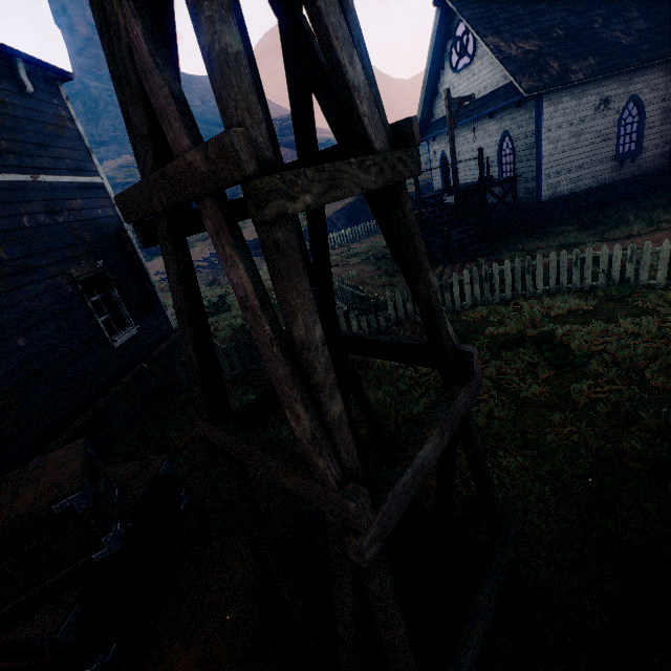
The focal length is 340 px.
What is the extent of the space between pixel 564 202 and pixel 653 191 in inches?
165

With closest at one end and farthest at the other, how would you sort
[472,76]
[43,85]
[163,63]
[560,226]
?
[163,63], [43,85], [560,226], [472,76]

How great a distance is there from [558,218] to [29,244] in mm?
17588

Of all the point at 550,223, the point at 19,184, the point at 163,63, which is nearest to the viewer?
the point at 163,63

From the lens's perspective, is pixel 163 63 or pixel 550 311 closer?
pixel 163 63

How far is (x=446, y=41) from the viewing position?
1689cm

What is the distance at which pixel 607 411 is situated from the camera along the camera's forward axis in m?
4.55

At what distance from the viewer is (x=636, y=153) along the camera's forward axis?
14.0 metres

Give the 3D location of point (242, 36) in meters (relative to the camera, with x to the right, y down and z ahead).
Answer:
(-0.41, -1.34, 1.50)

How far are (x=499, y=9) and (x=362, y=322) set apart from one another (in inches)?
621

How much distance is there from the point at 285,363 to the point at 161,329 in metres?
8.78

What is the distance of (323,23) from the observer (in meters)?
1.30

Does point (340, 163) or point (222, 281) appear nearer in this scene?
point (340, 163)

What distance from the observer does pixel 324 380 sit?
1375 mm

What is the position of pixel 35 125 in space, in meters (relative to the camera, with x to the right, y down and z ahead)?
(-5.74, -4.02, 6.41)

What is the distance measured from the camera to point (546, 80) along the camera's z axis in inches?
481

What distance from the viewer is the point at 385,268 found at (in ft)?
46.4

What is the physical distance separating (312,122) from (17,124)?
7.34 meters

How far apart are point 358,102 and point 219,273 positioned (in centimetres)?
2181

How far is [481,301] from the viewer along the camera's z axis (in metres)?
8.60

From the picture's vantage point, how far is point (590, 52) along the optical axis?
12.7 m

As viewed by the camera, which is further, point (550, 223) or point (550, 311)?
point (550, 223)

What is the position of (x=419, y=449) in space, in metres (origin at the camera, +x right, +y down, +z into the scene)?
(0.45, 0.60, 1.77)
